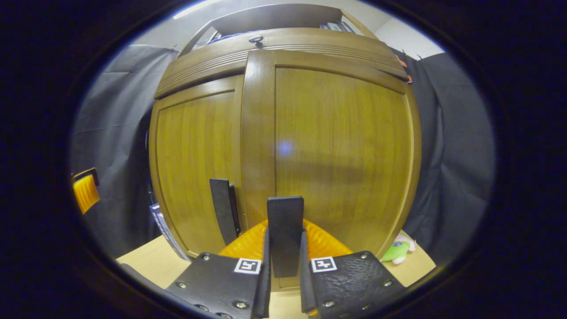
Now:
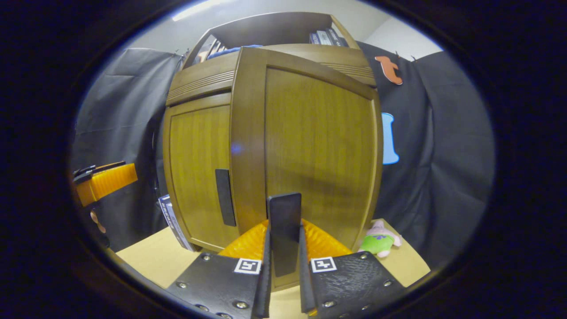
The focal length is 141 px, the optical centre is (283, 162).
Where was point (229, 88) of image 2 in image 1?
[229, 72]
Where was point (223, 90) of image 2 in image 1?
[221, 75]
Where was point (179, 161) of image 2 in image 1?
[167, 163]
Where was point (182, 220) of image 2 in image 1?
[175, 231]
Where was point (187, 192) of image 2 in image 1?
[177, 200]
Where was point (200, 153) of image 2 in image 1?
[190, 154]
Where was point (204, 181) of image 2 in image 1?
[197, 189]
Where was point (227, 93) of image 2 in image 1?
[225, 79]
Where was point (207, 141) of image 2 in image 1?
[199, 139]
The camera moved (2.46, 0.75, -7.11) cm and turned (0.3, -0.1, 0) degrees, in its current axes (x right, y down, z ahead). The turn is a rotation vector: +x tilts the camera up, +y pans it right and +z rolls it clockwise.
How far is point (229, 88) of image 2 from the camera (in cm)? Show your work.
Match in image 1: (229, 72)
Lens distortion: too large to triangulate
Depth by eye ≈ 26.1 cm
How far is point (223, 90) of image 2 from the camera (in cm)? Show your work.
Match in image 1: (221, 75)
Lens distortion: too large to triangulate
Depth by eye ≈ 26.3 cm
